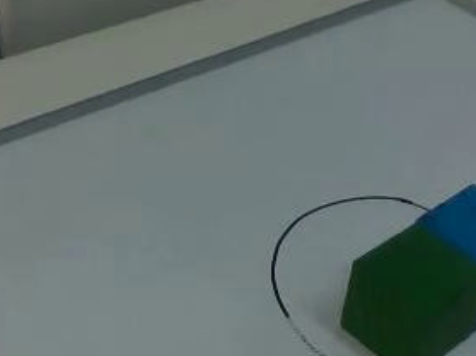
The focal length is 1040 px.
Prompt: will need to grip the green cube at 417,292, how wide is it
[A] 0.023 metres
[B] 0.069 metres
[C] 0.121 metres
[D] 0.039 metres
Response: [B] 0.069 metres

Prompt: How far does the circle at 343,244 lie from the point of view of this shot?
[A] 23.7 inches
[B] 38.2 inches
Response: [A] 23.7 inches

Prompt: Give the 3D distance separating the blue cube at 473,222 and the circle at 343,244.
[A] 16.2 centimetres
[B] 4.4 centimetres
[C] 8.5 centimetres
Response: [C] 8.5 centimetres

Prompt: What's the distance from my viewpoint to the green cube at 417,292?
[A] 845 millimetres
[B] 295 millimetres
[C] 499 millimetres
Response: [C] 499 millimetres

